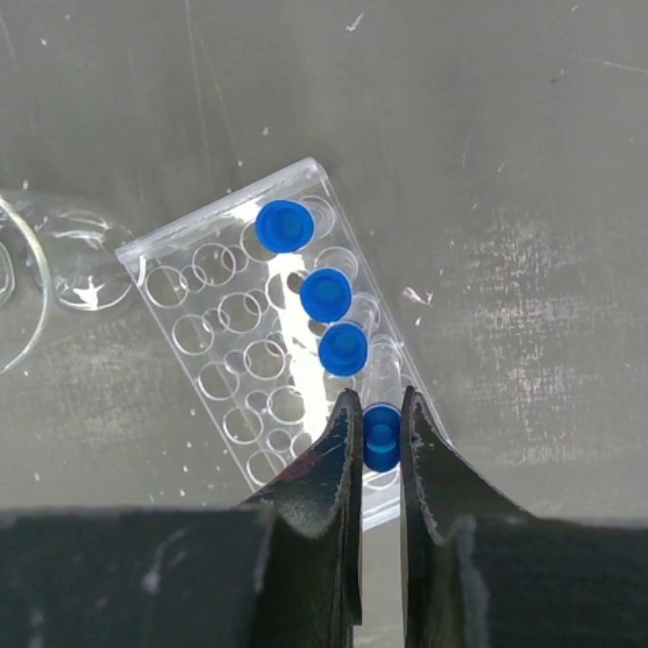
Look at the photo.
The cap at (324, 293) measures 1.3 centimetres across.
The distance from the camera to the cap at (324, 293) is 13.5 centimetres.
